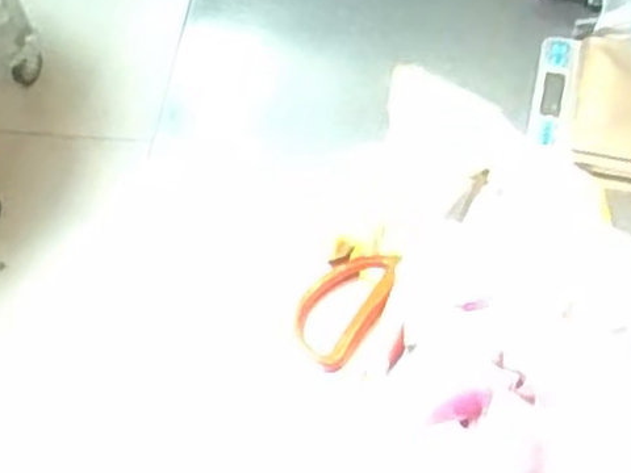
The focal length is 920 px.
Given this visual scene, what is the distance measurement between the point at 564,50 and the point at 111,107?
4.088 feet

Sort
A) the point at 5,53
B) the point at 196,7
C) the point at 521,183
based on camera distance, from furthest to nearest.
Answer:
the point at 5,53 > the point at 196,7 > the point at 521,183

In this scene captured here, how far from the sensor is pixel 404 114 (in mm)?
619

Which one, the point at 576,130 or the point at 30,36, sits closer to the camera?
the point at 576,130

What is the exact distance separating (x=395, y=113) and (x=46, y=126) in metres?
1.257

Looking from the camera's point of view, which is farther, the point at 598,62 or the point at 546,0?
the point at 546,0

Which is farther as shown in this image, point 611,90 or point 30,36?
point 30,36

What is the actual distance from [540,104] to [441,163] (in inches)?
3.15

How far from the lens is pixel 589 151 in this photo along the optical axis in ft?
1.904

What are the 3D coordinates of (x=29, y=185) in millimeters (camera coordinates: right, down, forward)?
(-559, -99, 1790)

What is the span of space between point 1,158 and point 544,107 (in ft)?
4.571

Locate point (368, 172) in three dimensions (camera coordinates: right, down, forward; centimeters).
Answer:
(3.6, -4.4, 63.5)

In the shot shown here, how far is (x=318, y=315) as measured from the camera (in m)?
0.557

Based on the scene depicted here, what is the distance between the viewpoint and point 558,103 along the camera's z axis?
0.618 meters

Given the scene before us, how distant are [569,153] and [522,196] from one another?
0.147ft

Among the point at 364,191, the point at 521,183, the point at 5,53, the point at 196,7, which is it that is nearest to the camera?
the point at 521,183

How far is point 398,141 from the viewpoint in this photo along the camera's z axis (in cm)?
61.6

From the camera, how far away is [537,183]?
562 millimetres

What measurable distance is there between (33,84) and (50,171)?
0.168m

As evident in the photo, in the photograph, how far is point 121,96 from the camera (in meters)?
1.775

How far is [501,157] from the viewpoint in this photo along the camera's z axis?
1.850ft

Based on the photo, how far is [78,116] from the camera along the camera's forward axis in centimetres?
172.9

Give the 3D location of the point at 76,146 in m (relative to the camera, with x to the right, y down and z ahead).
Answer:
(-0.454, -0.171, 1.743)
